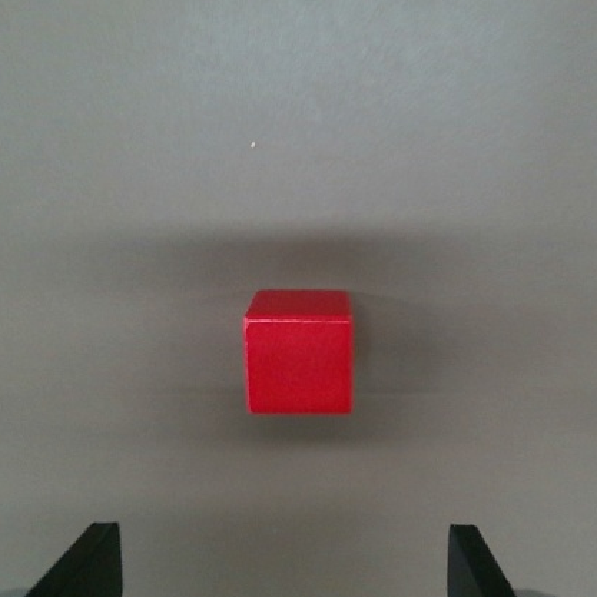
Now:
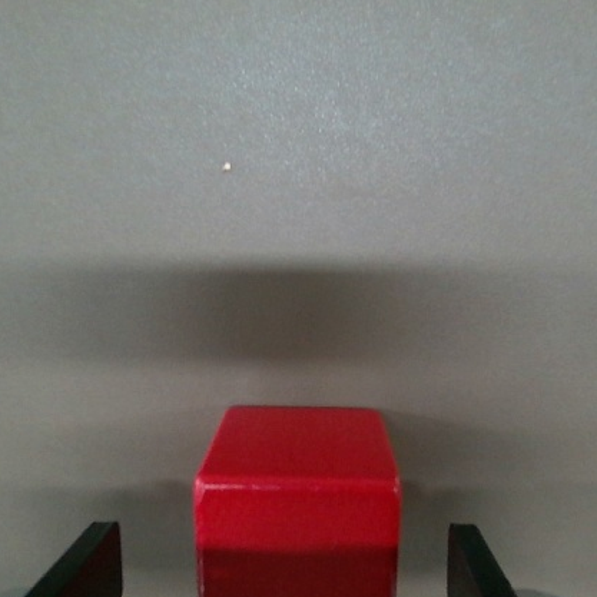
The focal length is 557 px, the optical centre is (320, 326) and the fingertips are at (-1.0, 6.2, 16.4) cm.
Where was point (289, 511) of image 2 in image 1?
[293, 333]
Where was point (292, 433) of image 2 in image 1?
[296, 300]
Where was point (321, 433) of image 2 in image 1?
[312, 300]
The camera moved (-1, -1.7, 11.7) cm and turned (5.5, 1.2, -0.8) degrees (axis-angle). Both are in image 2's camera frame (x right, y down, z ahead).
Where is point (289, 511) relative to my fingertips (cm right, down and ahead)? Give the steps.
Same point in image 1: (293, 333)
Lens distortion: small
Without the rotation = (293, 333) rotated by (-5.5, -1.2, 0.8) degrees = (281, 386)
Shift in y = 386 - 511 = -125 px
Pixels from centre = 386 - 326 = 60 px
Depth = (focal length × move down - pixels from centre × move ahead) / shift = (557 × (-1.7) - 60 × 11.7) / (-125) = (-946.9 - 702) / (-125) = -1648.9 / (-125) = 13.2 cm
Right of the camera = (x - centre x) × depth / focal length = (289 - 320) × 13.2 / 557 = -0.7 cm
Down from the camera = (y - centre y) × depth / focal length = (511 - 326) × 13.2 / 557 = 4.4 cm
From the fingertips = (right, down, depth) - fingertips = (-0.7, 4.4, 13.2) - (-1.0, 6.2, 16.4) = (0.3, -1.8, -3.2) cm
Between the fingers? no
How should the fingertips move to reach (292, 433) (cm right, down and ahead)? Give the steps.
Same point in image 1: (296, 300)
Lens distortion: small
Without the rotation = (296, 300) rotated by (-5.5, -1.2, 0.8) degrees = (284, 353)
Shift in y = 353 - 433 = -80 px
Pixels from centre = 353 - 326 = 27 px
Depth = (focal length × move down - pixels from centre × move ahead) / shift = (557 × (-1.7) - 27 × 11.7) / (-80) = (-946.9 - 315.9) / (-80) = -1262.8 / (-80) = 15.8 cm
Right of the camera = (x - centre x) × depth / focal length = (292 - 320) × 15.8 / 557 = -0.8 cm
Down from the camera = (y - centre y) × depth / focal length = (433 - 326) × 15.8 / 557 = 3.0 cm
From the fingertips = (right, down, depth) - fingertips = (-0.8, 3.0, 15.8) - (-1.0, 6.2, 16.4) = (0.2, -3.2, -0.6) cm
Between the fingers? no
